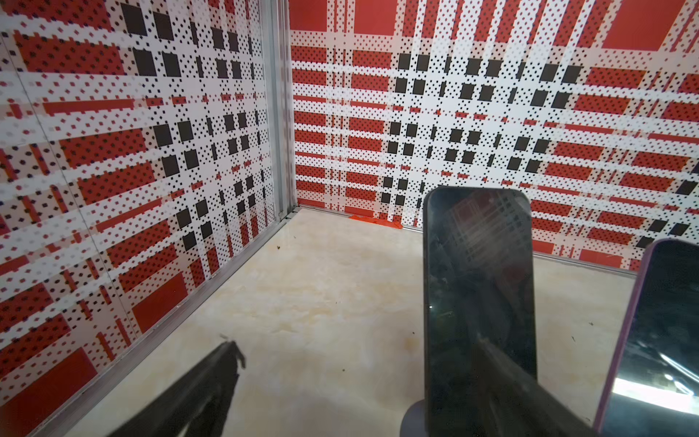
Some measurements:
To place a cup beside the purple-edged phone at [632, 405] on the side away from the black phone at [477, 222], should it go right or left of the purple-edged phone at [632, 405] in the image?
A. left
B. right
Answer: B
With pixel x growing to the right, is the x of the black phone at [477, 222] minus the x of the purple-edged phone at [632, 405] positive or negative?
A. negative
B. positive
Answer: A
